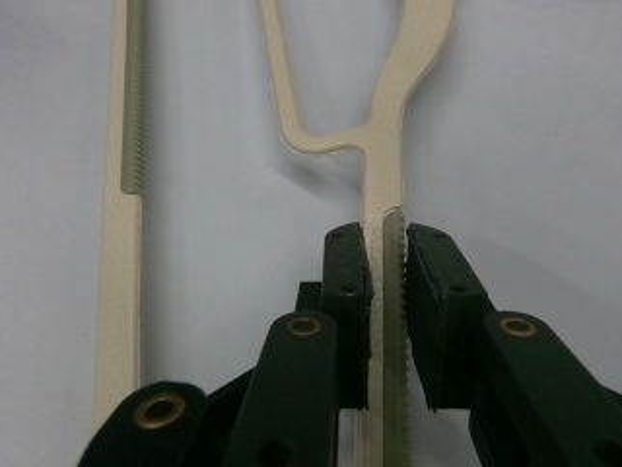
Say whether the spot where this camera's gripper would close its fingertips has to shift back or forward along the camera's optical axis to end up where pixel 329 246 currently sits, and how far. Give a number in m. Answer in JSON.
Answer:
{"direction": "back", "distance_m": 0.018}

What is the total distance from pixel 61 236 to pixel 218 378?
73mm

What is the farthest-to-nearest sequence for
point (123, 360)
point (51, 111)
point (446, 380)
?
point (51, 111) > point (123, 360) > point (446, 380)

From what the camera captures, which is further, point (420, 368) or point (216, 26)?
point (216, 26)

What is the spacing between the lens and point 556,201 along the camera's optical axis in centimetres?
12.3

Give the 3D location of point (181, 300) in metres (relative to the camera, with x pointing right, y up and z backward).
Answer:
(-0.038, -0.020, -0.128)

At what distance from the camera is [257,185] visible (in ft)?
0.46

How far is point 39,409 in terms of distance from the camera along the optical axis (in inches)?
4.75

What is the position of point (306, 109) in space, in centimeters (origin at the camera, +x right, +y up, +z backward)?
(-0.1, 4.3, -14.8)

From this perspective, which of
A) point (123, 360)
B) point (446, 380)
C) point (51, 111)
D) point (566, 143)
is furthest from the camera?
point (51, 111)

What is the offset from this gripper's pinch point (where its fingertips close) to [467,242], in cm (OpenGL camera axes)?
(2.8, 0.6, -1.1)

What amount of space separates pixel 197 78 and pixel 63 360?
0.344 feet

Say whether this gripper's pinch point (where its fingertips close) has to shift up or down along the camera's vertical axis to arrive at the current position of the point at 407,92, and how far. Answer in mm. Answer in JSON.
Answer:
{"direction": "up", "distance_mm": 49}

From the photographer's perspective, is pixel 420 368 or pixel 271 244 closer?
pixel 420 368

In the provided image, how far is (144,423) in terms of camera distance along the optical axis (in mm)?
57

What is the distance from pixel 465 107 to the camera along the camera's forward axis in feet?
0.46

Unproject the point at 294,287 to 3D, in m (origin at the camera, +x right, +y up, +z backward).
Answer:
(-0.004, -0.016, -0.123)

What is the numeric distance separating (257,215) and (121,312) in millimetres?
48

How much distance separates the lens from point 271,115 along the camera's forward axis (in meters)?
0.15

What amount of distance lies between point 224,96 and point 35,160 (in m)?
0.07

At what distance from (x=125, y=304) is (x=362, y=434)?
0.07 m

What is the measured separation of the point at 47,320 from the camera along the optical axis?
0.13 meters

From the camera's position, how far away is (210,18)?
0.571 ft

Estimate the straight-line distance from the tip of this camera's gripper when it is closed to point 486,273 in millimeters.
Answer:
33

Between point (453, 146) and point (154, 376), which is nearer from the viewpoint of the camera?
point (154, 376)

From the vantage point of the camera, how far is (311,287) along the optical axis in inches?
3.53

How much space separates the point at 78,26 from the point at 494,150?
173mm
